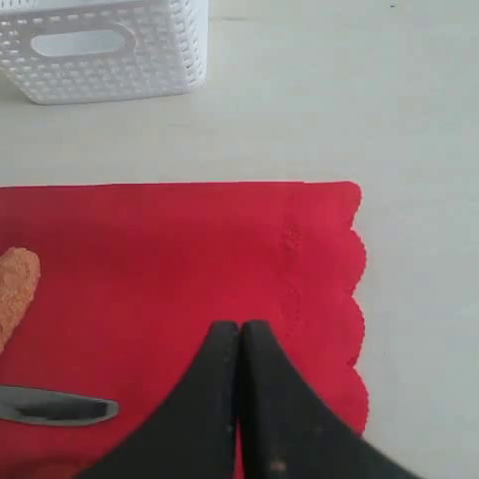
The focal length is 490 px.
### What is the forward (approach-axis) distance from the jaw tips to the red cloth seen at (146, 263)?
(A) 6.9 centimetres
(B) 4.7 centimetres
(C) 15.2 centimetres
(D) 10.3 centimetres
(C)

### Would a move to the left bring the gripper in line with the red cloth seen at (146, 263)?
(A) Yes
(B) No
(A)

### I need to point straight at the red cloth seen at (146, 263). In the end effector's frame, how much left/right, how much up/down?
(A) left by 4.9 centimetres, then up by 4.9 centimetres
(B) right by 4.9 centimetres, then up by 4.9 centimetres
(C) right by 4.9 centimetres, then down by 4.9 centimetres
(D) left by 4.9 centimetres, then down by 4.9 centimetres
(D)

